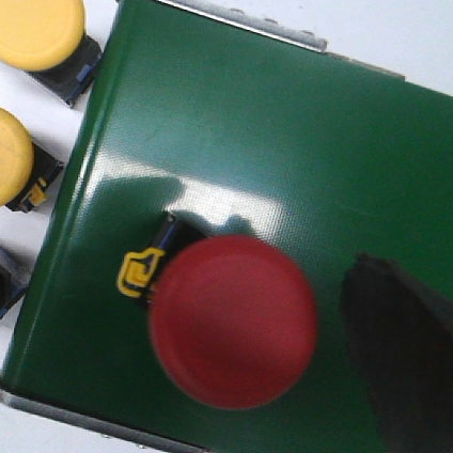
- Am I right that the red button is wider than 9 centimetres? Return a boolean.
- false
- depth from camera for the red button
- 13.9 centimetres
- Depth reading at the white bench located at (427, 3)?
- 27.4 centimetres
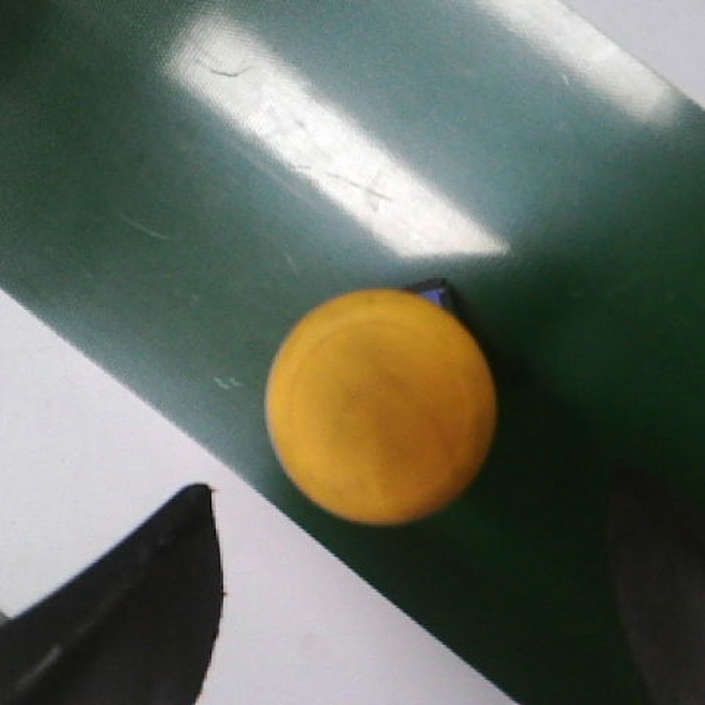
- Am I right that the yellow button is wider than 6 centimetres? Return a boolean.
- false
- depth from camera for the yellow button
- 11.9 centimetres
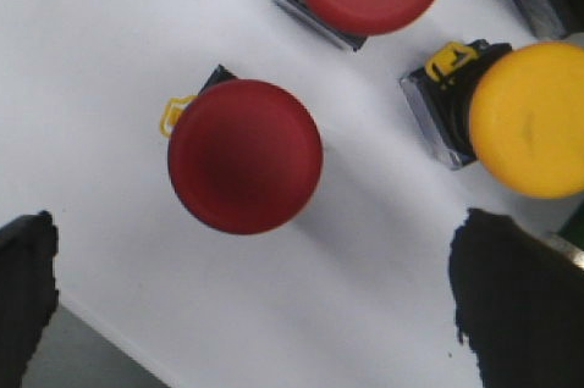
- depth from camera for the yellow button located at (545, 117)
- 14.7 centimetres
